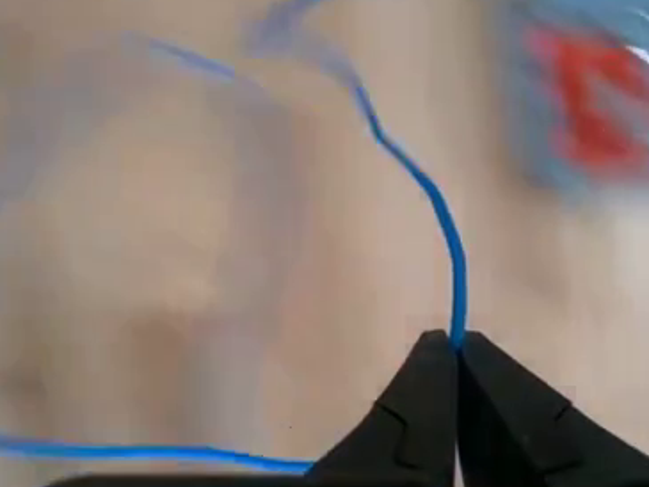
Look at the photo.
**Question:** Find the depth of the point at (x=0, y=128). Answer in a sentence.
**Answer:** I'd say 21.6 cm.

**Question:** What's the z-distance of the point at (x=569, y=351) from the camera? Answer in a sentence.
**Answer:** I'd say 29.7 cm.

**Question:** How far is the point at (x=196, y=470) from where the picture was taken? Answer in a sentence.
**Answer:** Its depth is about 22.0 cm.

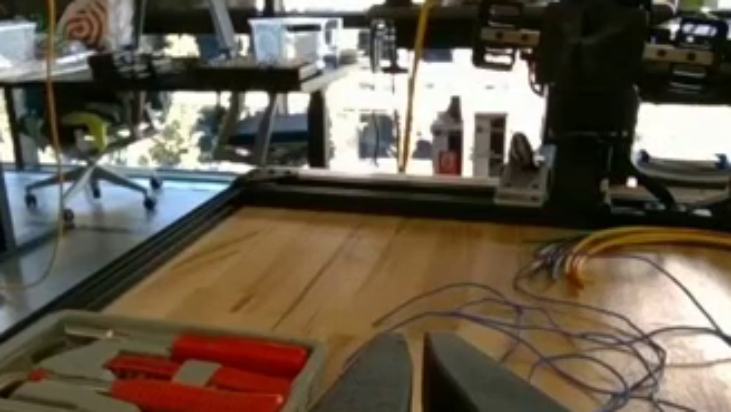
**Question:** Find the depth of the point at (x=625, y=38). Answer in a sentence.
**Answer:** I'd say 56.6 cm.

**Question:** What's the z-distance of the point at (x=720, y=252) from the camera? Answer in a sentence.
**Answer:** I'd say 71.3 cm.

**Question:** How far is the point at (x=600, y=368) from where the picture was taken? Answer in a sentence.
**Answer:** Its depth is about 47.5 cm.

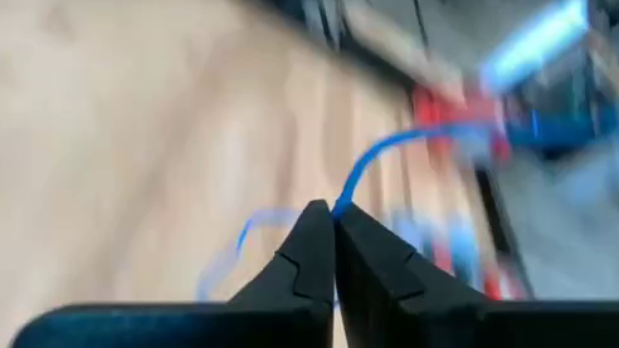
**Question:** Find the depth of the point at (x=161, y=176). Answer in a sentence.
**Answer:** I'd say 32.4 cm.

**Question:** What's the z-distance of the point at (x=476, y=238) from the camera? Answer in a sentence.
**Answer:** I'd say 55.2 cm.

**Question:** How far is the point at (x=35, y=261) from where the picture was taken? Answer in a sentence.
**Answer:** Its depth is about 23.9 cm.

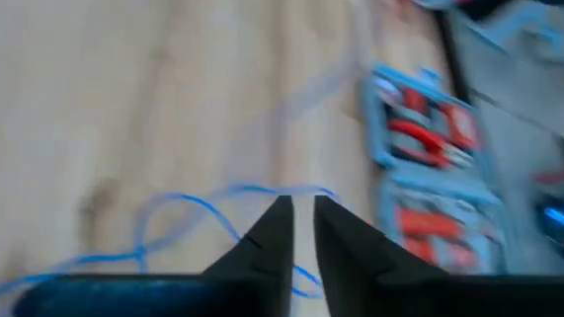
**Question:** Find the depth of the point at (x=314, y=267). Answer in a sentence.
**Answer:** I'd say 26.0 cm.

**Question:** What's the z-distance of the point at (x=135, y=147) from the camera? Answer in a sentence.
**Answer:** I'd say 21.8 cm.

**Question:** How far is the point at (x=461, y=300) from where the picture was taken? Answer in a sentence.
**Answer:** Its depth is about 3.6 cm.

